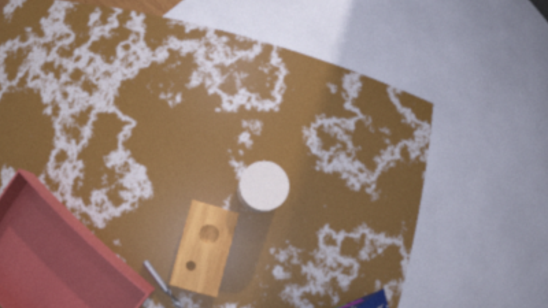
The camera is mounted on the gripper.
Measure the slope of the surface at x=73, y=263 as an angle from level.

0°

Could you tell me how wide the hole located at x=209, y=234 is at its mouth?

0.5 inches

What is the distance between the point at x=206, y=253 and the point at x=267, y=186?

2.5 inches

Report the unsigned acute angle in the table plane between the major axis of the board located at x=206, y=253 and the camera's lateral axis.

75°

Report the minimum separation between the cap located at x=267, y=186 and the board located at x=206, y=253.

0.3 inches

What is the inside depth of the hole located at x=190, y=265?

0.3 inches

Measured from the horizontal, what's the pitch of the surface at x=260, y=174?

0°

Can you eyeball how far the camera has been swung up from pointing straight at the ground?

16°

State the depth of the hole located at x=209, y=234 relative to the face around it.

0.2 inches

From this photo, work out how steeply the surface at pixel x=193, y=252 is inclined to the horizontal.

0°

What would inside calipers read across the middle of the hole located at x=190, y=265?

0.3 inches

